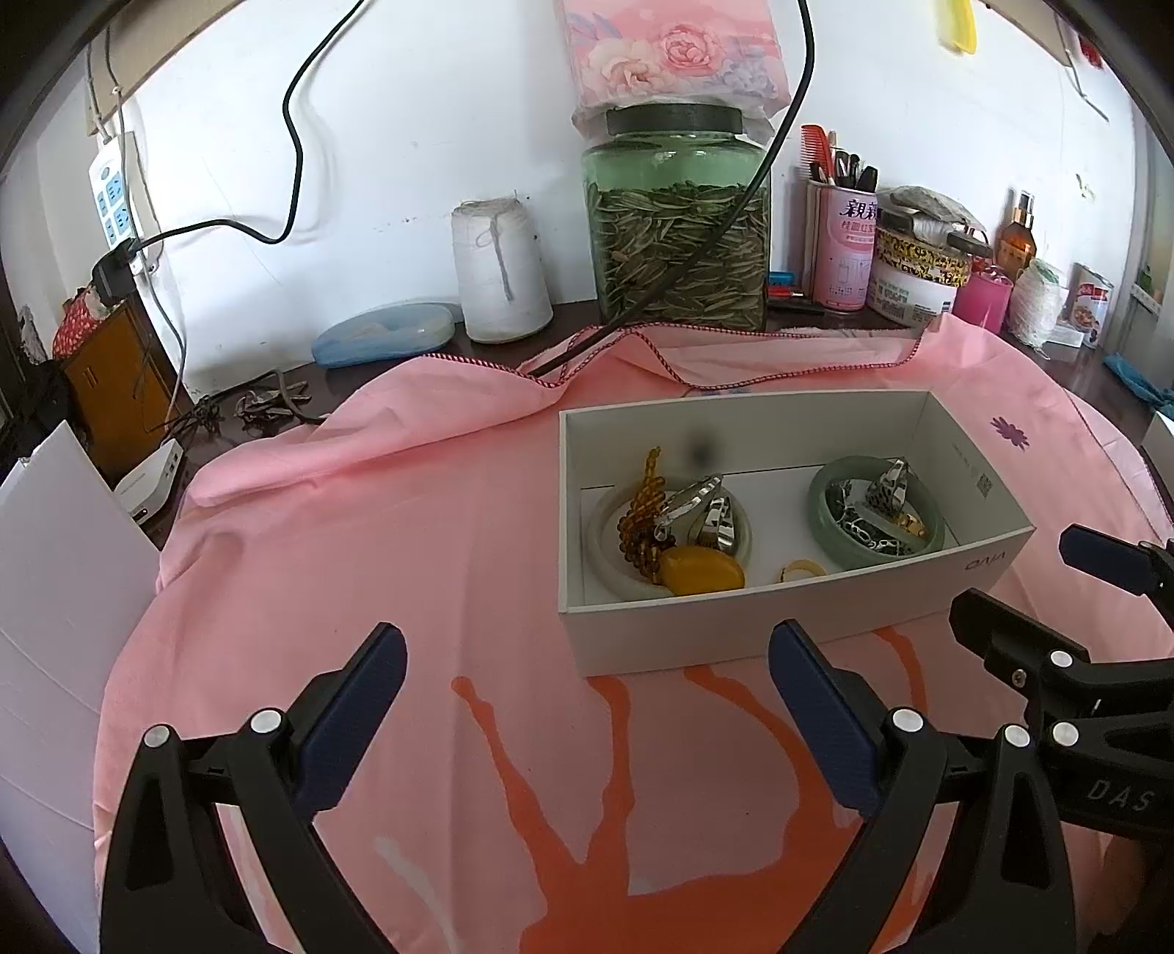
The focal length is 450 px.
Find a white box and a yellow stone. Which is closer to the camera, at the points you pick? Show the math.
White box: pixel (768, 442), depth: about 19.5 cm
Yellow stone: pixel (690, 571), depth: about 15.5 cm
Depths: 15.5 < 19.5
Answer: yellow stone
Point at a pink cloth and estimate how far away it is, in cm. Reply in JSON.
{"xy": [519, 806], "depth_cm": 11.9}
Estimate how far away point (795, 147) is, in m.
0.28
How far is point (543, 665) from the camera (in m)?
0.15
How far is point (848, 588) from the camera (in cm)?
11.9
